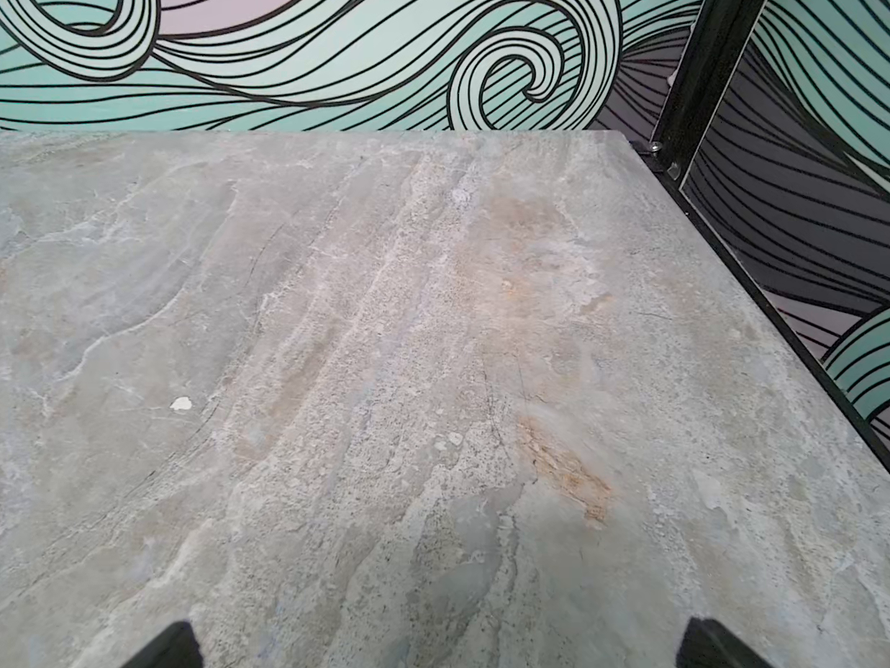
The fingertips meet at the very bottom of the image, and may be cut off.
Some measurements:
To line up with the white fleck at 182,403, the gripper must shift left.
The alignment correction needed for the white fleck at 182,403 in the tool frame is 113 millimeters to the left and 20 millimeters down.
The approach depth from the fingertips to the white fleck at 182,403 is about 124 millimeters.
